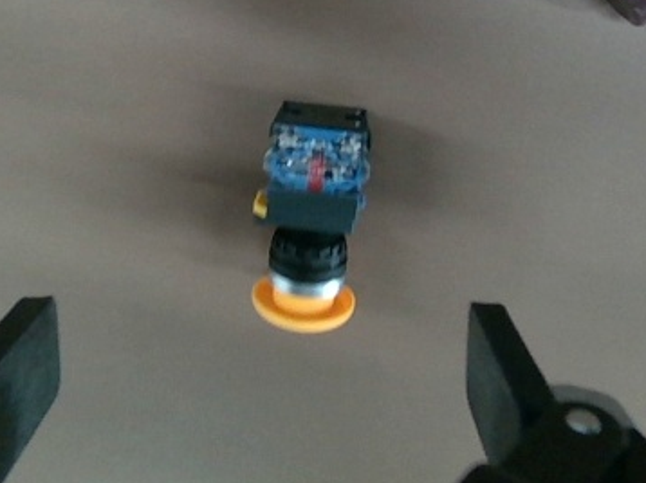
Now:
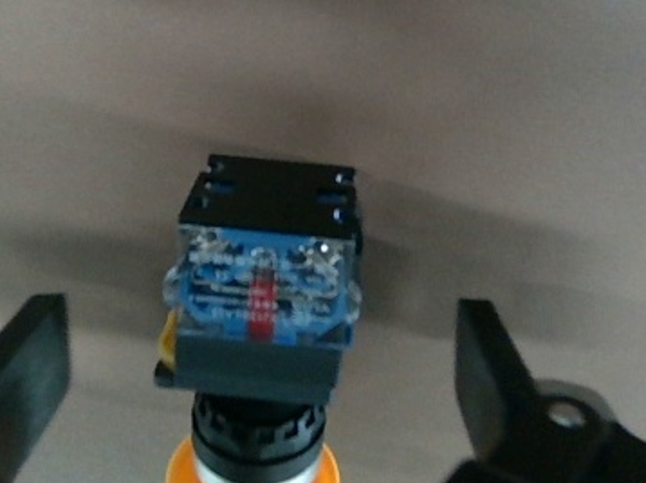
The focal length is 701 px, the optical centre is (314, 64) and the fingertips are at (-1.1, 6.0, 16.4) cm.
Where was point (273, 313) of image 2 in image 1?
[322, 176]
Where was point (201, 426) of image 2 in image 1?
[276, 253]
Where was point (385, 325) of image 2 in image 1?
[382, 207]
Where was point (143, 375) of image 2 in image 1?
[233, 243]
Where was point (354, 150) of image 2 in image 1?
[362, 99]
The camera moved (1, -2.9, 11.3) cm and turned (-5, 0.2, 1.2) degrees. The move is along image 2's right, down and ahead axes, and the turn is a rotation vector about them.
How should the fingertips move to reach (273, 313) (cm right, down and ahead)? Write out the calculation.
Match in image 1: (322, 176)
Lens distortion: small
Corrected for the turn = (322, 176) rotated by (5, -0.2, -1.2) degrees = (321, 114)
Parallax in y = 114 − 313 = -199 px
Pixels from centre = 114 − 64 = 50 px
Depth = (focal length × move down − pixels from centre × move ahead) ÷ parallax = (701 × (-2.9) − 50 × 11.3) ÷ (-199) = (-2032.9 − 565) ÷ (-199) = -2597.9 ÷ (-199) = 13.1 cm
Right of the camera = (x − centre x) × depth ÷ focal length = (273 − 314) × 13.1 ÷ 701 = -0.8 cm
Down from the camera = (y − centre y) × depth ÷ focal length = (313 − 64) × 13.1 ÷ 701 = 4.7 cm
From the fingertips = (right, down, depth) − fingertips = (-0.8, 4.7, 13.1) − (-1.1, 6.0, 16.4) = (0.3, -1.3, -3.3) cm
If I closed now, would that point be between the fingertips? maybe
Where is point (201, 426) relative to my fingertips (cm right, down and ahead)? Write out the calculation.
Match in image 1: (276, 253)
Lens distortion: small
Corrected for the turn = (276, 253) rotated by (5, -0.2, -1.2) degrees = (278, 190)
Parallax in y = 190 − 426 = -236 px
Pixels from centre = 190 − 64 = 126 px
Depth = (focal length × move down − pixels from centre × move ahead) ÷ parallax = (701 × (-2.9) − 126 × 11.3) ÷ (-236) = (-2032.9 − 1423.8) ÷ (-236) = -3456.7 ÷ (-236) = 14.6 cm
Right of the camera = (x − centre x) × depth ÷ focal length = (201 − 314) × 14.6 ÷ 701 = -2.4 cm
Down from the camera = (y − centre y) × depth ÷ focal length = (426 − 64) × 14.6 ÷ 701 = 7.5 cm
From the fingertips = (right, down, depth) − fingertips = (-2.4, 7.5, 14.6) − (-1.1, 6.0, 16.4) = (-1.3, 1.5, -1.8) cm
If I closed now, would that point be between the fingertips? maybe
